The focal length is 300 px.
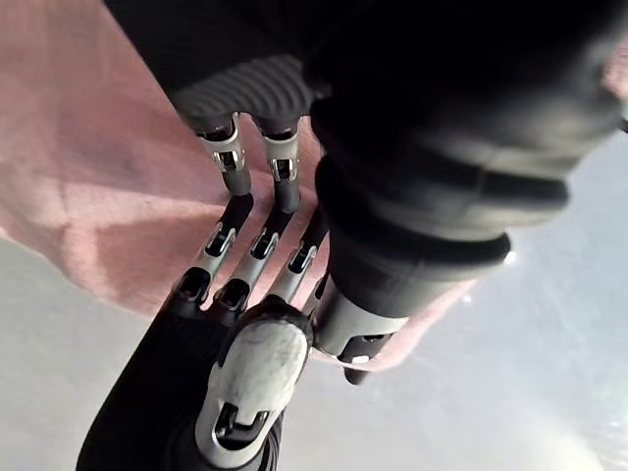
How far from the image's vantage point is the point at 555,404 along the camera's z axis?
0.329m

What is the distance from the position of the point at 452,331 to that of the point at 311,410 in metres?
0.184

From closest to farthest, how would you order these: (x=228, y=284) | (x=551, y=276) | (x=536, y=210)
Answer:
1. (x=536, y=210)
2. (x=228, y=284)
3. (x=551, y=276)

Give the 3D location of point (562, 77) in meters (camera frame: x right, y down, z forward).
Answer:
(0.032, -0.023, 0.040)

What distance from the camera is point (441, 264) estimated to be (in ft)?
0.198

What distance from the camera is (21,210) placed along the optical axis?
18.9cm

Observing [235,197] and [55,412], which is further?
[55,412]

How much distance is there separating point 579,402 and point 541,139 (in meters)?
0.420

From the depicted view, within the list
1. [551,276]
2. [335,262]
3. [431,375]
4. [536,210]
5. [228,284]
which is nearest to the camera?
[536,210]

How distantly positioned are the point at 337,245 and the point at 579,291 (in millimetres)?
280

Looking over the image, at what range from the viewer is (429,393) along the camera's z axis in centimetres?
32.4

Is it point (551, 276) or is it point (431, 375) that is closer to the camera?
point (551, 276)

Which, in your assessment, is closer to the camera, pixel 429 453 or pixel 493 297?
pixel 493 297

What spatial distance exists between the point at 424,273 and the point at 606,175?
8.85 inches

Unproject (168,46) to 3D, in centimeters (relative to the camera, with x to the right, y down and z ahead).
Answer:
(-3.4, -4.4, 6.7)

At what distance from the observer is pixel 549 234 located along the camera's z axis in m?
0.223

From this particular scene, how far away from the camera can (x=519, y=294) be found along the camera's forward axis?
253mm

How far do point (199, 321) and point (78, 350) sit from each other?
10.02 inches

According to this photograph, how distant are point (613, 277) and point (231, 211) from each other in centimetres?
30.0

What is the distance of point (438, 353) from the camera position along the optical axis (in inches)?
11.48

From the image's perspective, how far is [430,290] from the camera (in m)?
0.069

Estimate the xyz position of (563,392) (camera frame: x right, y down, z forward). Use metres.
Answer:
(0.258, 0.155, 0.319)

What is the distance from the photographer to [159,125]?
182 millimetres
